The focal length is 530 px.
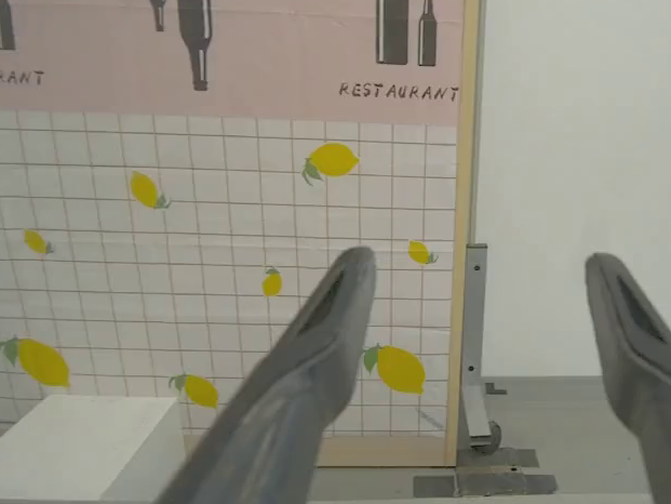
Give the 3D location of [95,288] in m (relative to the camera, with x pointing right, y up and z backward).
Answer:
(-0.362, -0.054, -0.939)

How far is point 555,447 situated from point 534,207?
1.435 feet

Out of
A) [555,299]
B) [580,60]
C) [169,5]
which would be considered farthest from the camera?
[555,299]

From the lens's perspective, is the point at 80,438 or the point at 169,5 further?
the point at 80,438

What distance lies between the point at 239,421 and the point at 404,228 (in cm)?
75.4

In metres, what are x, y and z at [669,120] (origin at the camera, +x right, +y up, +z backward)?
(0.597, 0.236, -0.852)

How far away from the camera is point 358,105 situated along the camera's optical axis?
77.7 cm

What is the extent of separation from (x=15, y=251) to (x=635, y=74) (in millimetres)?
1053

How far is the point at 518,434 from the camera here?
0.979 meters

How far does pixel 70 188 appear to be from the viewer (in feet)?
2.919

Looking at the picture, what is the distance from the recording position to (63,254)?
0.929 meters

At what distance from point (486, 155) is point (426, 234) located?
0.747 feet

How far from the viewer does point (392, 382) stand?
0.906 metres

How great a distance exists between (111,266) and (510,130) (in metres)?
0.687

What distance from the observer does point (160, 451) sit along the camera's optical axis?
3.060 ft

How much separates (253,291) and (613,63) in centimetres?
72.1

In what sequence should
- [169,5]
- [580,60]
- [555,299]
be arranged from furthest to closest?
[555,299] → [580,60] → [169,5]

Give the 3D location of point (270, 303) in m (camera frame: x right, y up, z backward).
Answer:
(-0.096, -0.080, -0.899)

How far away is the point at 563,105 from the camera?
0.881m

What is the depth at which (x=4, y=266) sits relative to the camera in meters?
0.952

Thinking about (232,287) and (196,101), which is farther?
(232,287)

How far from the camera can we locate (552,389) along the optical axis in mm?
1056

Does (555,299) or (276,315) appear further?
(555,299)
